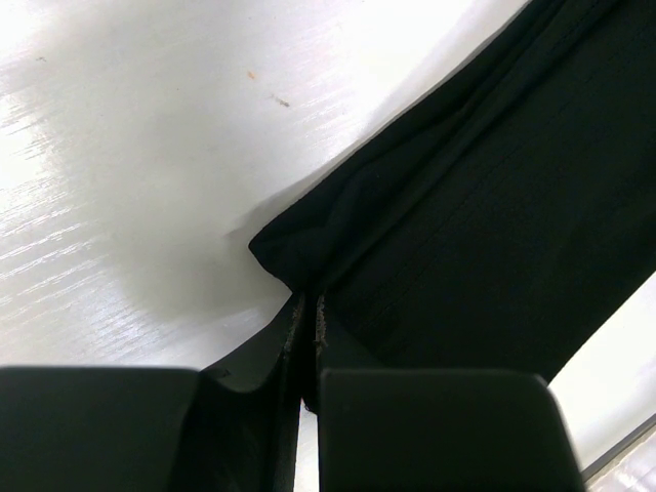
1. Identify whichever of point 357,300 and point 354,343 lies farther from the camera.
point 357,300
2. Which one is closer up, point 615,474 or point 382,98?
point 382,98
3. Which is at a greater distance from the camera, point 290,83 or point 360,290?
point 360,290
4. Does point 235,345 sit beyond the 6 cm mark from the camera? True or false?
true
5. what's the real distance point 382,98 to point 360,290
Measure in centimetres. Leave out the unit.
7.3
